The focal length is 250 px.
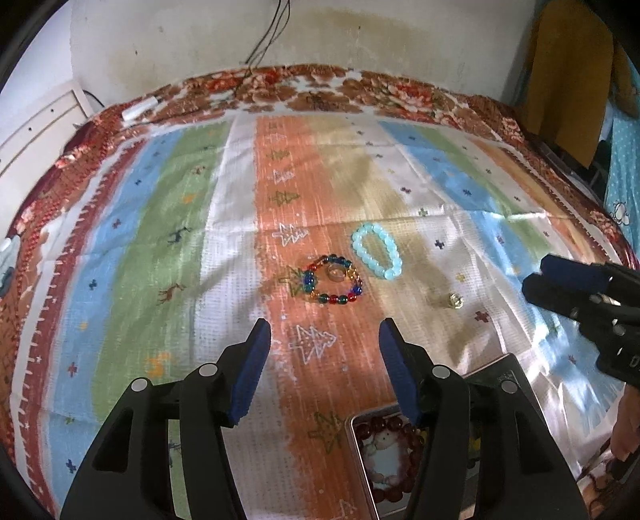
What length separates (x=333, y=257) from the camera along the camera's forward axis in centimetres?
27.7

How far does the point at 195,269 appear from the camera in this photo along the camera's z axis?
0.24 m

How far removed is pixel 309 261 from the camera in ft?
0.89

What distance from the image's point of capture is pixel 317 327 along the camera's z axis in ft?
0.73

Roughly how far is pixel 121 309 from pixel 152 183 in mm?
251

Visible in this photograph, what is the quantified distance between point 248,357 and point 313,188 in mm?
304

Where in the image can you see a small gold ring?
[455,301]

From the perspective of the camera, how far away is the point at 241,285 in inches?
9.42

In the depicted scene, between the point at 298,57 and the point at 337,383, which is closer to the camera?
the point at 337,383

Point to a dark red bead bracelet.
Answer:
(390, 432)

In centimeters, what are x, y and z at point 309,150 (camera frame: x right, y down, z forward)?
(-2.8, -21.3, 42.8)

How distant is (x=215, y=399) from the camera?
0.06 meters

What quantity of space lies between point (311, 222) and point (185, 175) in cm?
24.9

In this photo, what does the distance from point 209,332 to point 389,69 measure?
110.0 centimetres

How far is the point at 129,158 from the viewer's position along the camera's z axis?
0.40 m

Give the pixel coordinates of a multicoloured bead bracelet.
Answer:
(332, 281)

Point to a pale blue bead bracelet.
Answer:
(376, 250)

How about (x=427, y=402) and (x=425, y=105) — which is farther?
(x=425, y=105)

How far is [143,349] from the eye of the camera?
0.18 meters

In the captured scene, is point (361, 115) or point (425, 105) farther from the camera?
point (425, 105)

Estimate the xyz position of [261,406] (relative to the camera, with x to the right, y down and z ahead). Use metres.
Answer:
(-0.050, 0.113, 0.168)
